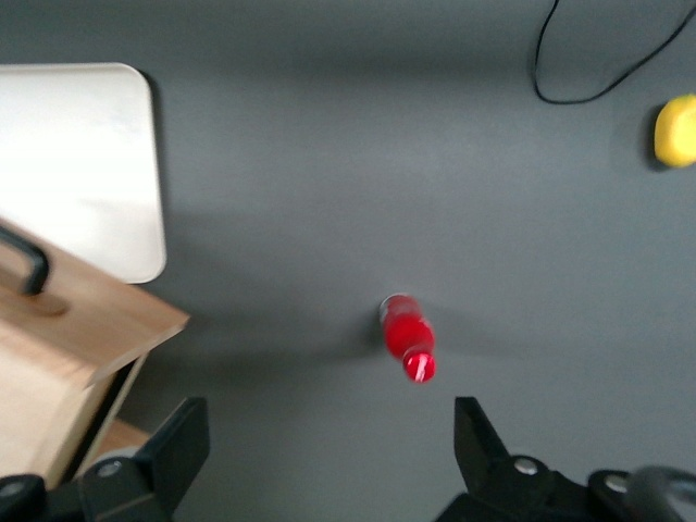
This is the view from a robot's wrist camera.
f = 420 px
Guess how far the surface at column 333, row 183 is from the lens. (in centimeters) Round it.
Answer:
53 centimeters.
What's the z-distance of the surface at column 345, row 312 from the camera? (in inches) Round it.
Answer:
Around 22 inches.
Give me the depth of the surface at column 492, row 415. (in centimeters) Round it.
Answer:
It's 58 centimeters away.
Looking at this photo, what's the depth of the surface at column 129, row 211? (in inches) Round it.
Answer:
About 21 inches.
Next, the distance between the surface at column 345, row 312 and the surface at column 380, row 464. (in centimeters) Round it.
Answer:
Around 23 centimeters, point to point.
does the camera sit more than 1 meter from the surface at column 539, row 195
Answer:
No.
